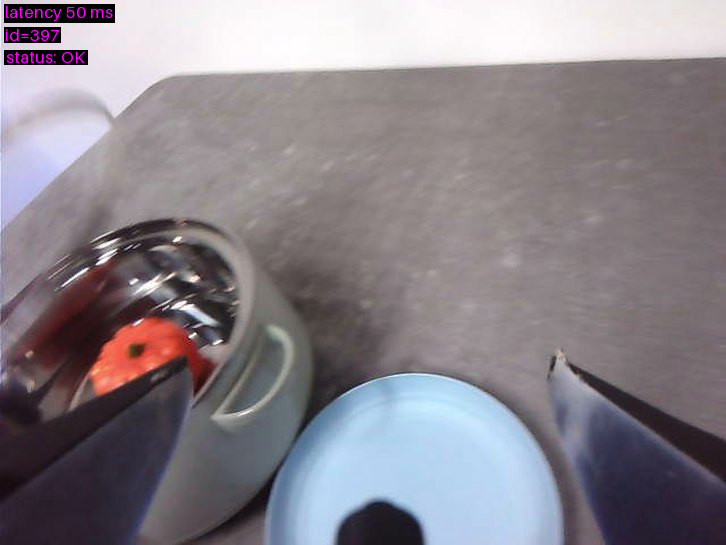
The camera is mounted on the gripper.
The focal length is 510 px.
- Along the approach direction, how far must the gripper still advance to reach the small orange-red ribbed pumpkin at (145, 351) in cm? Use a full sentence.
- In the pointing direction, the distance still to close between the jaws and the small orange-red ribbed pumpkin at (145, 351) is 22.6 centimeters.
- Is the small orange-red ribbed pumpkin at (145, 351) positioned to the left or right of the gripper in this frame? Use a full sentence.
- In this image, the small orange-red ribbed pumpkin at (145, 351) sits on the gripper's left.
